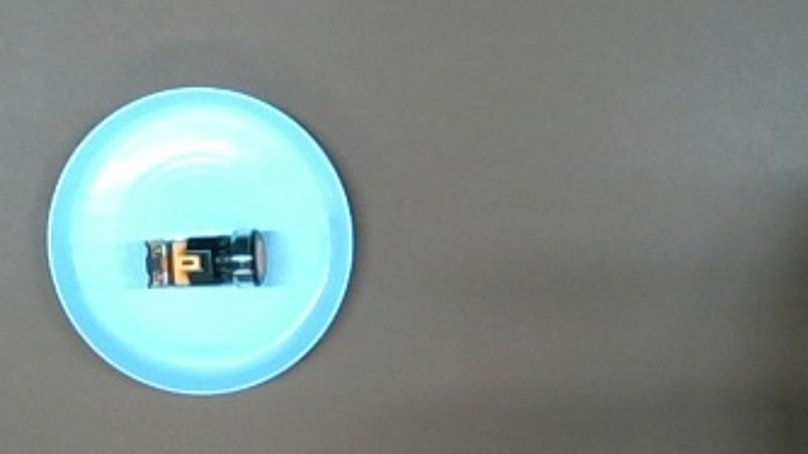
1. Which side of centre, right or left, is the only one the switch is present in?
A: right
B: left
B
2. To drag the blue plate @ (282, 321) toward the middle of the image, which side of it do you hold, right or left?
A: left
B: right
B
